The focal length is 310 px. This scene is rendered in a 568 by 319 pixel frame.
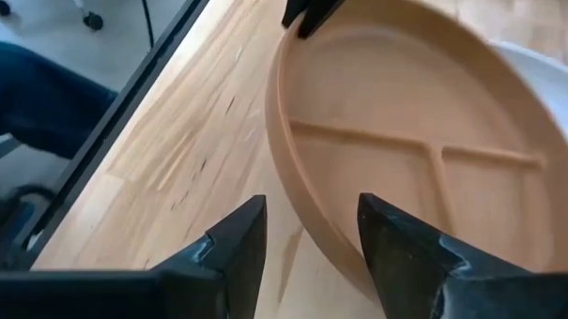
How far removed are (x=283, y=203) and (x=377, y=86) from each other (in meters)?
0.088

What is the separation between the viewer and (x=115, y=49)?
4.029 ft

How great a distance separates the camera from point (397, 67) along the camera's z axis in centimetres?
18.1

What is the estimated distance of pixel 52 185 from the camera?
0.636 feet

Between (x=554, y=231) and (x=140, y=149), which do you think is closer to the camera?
(x=554, y=231)

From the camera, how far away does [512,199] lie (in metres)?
0.160

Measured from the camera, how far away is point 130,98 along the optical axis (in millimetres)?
227

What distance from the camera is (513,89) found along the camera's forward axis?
18.7cm

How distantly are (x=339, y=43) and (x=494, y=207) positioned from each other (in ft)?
0.390

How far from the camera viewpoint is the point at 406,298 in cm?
7.4

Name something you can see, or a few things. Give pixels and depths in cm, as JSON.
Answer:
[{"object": "round brown plastic divided plate", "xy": [424, 144], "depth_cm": 15.8}]

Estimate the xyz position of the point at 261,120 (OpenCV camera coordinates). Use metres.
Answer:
(-0.016, -0.028, 0.220)

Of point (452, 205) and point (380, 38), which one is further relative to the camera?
point (380, 38)

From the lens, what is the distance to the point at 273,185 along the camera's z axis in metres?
0.197

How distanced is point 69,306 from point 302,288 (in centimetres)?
14.8

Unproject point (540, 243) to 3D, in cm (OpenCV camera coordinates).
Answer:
(12.7, 4.2, 15.0)

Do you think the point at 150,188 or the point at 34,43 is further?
the point at 34,43
